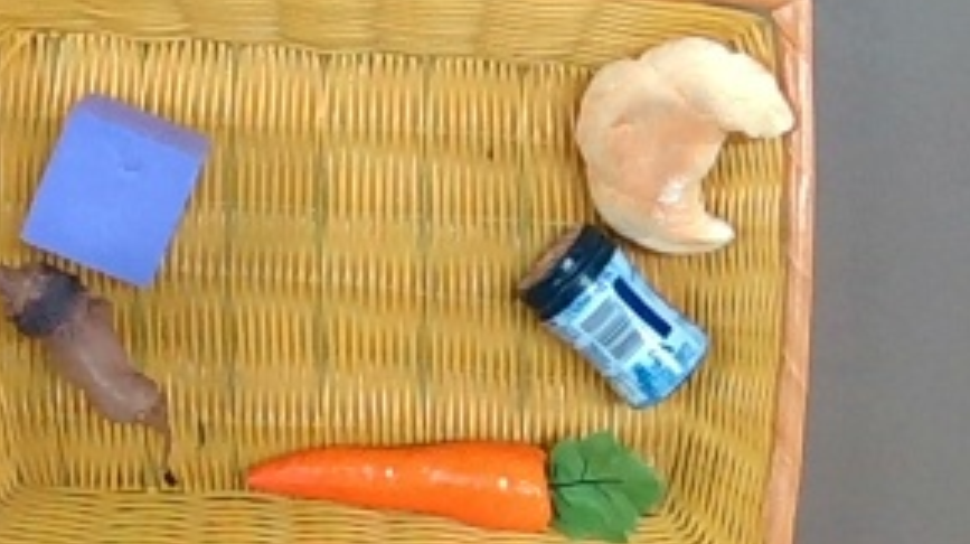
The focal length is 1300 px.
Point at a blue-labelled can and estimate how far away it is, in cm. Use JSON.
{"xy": [595, 300], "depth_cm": 56.9}
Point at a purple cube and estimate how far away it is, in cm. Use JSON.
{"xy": [125, 169], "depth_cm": 54.5}
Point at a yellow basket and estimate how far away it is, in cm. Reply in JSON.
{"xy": [384, 102], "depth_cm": 60.0}
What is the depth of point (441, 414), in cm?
61.8
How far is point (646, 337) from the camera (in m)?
0.571
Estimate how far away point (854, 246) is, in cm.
61.2
